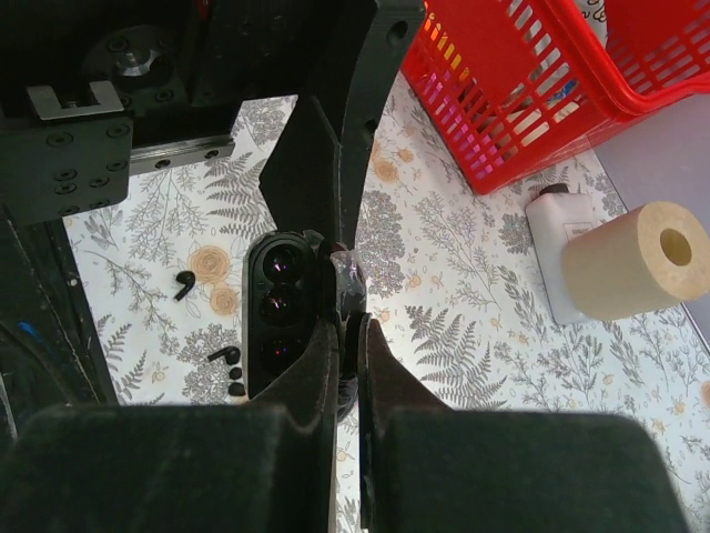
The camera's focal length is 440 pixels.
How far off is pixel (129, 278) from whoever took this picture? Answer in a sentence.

Looking through the camera, pixel (129, 278) is about 16 in away.

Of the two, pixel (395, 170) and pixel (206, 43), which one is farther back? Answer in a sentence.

Of pixel (395, 170) and pixel (206, 43), the camera is farther from pixel (395, 170).

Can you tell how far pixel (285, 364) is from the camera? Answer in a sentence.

From where the picture was taken, pixel (285, 364) is about 6 in away.

